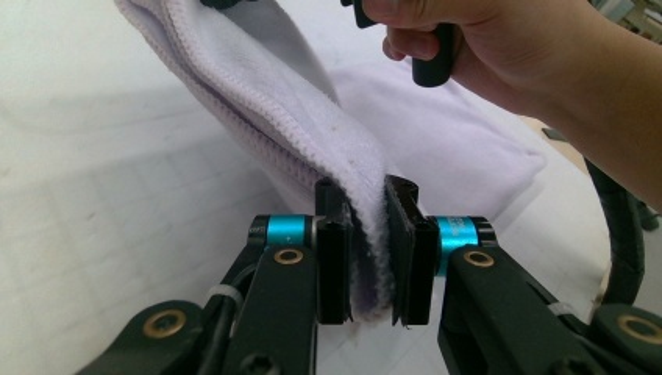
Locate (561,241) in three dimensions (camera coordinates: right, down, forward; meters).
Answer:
(0.203, 0.048, 0.297)

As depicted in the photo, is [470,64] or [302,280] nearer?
[302,280]

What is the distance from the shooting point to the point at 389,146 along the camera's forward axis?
0.951ft

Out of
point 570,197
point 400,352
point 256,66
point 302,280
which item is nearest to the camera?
point 302,280

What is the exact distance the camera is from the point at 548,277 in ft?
0.851

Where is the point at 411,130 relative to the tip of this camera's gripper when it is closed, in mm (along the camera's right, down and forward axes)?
(65, -60, 201)

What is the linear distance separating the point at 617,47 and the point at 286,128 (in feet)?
0.490

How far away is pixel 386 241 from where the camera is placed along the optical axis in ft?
0.309

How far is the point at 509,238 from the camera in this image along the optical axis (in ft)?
0.893

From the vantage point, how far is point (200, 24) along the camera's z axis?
0.115 meters

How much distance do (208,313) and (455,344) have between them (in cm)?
5.2

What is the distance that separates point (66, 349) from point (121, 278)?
3.1 cm

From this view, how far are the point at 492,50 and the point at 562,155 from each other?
0.359 metres

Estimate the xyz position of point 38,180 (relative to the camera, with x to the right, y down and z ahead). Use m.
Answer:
(-0.144, -0.003, 0.165)

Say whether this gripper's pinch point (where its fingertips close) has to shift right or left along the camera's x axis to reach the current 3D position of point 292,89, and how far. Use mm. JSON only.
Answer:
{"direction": "left", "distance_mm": 23}

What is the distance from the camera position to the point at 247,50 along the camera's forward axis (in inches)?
4.78

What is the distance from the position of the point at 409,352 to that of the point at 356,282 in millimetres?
112

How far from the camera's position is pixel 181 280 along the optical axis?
16.1 cm

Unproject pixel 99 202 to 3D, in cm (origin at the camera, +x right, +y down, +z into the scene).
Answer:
(-11.7, 0.8, 17.0)

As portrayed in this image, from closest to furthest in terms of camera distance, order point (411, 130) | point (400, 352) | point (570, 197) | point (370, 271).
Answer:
1. point (370, 271)
2. point (400, 352)
3. point (411, 130)
4. point (570, 197)

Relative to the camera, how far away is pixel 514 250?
0.867ft

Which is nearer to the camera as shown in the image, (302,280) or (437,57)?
(302,280)

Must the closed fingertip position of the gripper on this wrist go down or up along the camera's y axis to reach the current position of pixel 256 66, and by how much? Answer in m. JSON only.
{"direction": "up", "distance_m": 0.049}

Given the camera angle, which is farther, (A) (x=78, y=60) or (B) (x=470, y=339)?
(A) (x=78, y=60)

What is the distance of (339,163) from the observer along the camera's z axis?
0.310 ft

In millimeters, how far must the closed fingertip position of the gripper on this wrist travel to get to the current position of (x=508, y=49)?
98

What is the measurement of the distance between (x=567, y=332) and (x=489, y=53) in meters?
0.131
